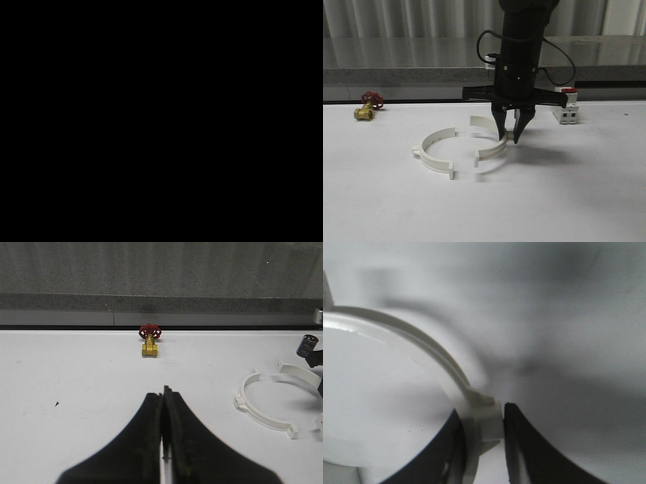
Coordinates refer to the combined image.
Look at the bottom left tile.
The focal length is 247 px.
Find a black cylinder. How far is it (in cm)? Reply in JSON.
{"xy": [307, 344], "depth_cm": 52.8}
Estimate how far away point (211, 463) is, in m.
0.059
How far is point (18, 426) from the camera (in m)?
0.390
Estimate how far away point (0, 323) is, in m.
0.594
